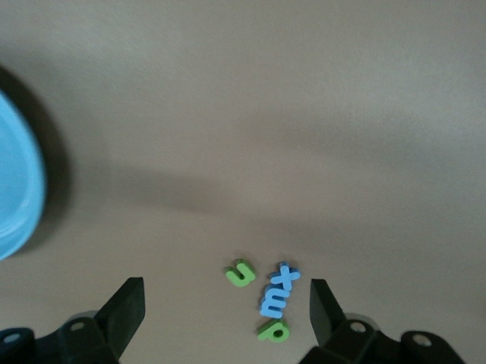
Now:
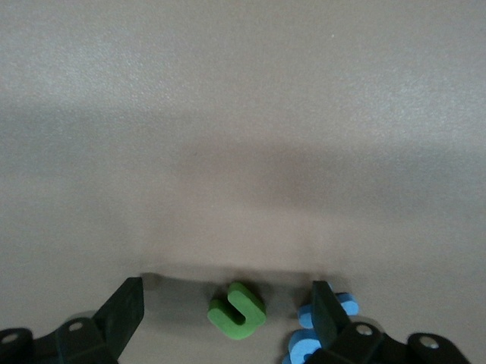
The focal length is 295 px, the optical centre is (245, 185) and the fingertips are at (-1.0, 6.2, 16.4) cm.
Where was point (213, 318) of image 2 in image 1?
[228, 276]
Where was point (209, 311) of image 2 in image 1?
[226, 272]
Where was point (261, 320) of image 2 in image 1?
[252, 277]
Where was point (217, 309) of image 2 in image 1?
[231, 271]
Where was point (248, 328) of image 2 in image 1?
[246, 281]
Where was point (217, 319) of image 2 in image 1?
[230, 276]
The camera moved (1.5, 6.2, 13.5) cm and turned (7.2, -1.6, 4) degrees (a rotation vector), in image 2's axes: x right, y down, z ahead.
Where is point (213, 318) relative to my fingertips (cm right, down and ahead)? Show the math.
Same point in image 1: (228, 276)
Lens distortion: small
Corrected for the turn = (228, 276) rotated by (-7.2, 1.6, -4) degrees = (244, 319)
Parallax in x = 244 - 213 = 31 px
Pixels from centre = 244 - 245 = -1 px
Depth = (focal length * move right - pixels from centre * move ahead) / parallax = (295 * 1.5 - (-1) * 13.5) / 31 = (442.5 - (-13.5)) / 31 = 456 / 31 = 14.7 cm
Right of the camera = (x - centre x) * depth / focal length = (213 - 245) * 14.7 / 295 = -1.6 cm
Down from the camera = (y - centre y) * depth / focal length = (318 - 185) * 14.7 / 295 = 6.6 cm
Offset = (right, down, depth) - fingertips = (-1.6, 6.6, 14.7) - (-1.0, 6.2, 16.4) = (-0.6, 0.4, -1.7) cm
Would the fingertips close on that exact spot? yes
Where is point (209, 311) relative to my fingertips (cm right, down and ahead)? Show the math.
Same point in image 1: (226, 272)
Lens distortion: small
Corrected for the turn = (226, 272) rotated by (-7.2, 1.6, -4) degrees = (241, 315)
Parallax in x = 241 - 209 = 32 px
Pixels from centre = 241 - 245 = -4 px
Depth = (focal length * move right - pixels from centre * move ahead) / parallax = (295 * 1.5 - (-4) * 13.5) / 32 = (442.5 - (-54)) / 32 = 496.5 / 32 = 15.5 cm
Right of the camera = (x - centre x) * depth / focal length = (209 - 245) * 15.5 / 295 = -1.9 cm
Down from the camera = (y - centre y) * depth / focal length = (311 - 185) * 15.5 / 295 = 6.6 cm
Offset = (right, down, depth) - fingertips = (-1.9, 6.6, 15.5) - (-1.0, 6.2, 16.4) = (-0.9, 0.4, -0.9) cm
Would the fingertips close on that exact spot? yes
